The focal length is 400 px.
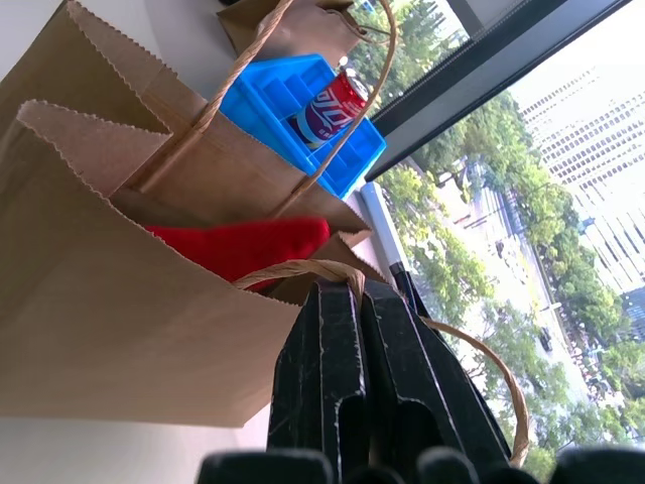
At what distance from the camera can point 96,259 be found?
3.93 inches

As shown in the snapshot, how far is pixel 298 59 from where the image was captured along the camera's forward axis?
549mm

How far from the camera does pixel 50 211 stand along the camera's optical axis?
0.09 m

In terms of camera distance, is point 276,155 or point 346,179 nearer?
point 276,155

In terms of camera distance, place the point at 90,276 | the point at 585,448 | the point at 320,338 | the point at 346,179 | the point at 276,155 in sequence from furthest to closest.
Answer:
the point at 346,179, the point at 276,155, the point at 90,276, the point at 320,338, the point at 585,448

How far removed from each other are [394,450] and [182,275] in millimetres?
72

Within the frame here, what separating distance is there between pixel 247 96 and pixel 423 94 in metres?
0.58

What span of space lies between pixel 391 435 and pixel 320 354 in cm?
1.6

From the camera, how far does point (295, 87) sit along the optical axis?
0.57 meters

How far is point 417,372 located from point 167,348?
4.24 inches

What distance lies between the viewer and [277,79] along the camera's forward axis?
21.05 inches

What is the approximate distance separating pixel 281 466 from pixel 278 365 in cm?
2.4

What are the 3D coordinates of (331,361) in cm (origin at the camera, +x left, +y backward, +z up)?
(-0.2, -6.2, -1.9)

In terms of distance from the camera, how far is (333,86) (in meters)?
0.47

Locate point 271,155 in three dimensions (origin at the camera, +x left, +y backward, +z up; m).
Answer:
(0.031, -0.265, 0.057)

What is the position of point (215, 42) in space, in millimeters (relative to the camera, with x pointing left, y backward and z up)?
(146, -561, 282)

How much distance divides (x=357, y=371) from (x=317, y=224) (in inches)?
8.23

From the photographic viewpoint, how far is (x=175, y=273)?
108mm

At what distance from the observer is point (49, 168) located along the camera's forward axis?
0.08 metres

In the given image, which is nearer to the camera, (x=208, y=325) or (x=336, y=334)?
(x=336, y=334)

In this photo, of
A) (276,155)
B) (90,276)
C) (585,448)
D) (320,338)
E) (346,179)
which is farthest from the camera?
(346,179)

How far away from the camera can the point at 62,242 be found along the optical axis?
0.311 ft

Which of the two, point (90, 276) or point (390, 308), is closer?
point (390, 308)
